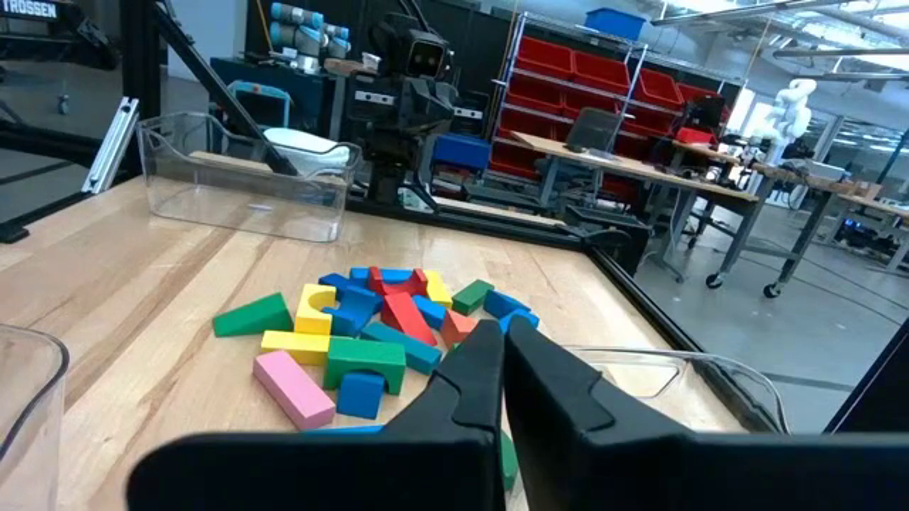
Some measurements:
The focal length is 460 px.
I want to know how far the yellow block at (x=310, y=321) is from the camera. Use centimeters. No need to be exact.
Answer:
38 centimeters
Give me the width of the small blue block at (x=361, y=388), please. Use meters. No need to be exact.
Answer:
0.03 meters
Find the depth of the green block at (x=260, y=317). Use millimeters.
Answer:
390 millimeters
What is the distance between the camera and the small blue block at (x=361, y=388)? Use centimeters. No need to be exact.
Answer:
33 centimeters
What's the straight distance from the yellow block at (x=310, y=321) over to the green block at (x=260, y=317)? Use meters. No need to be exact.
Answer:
0.05 meters
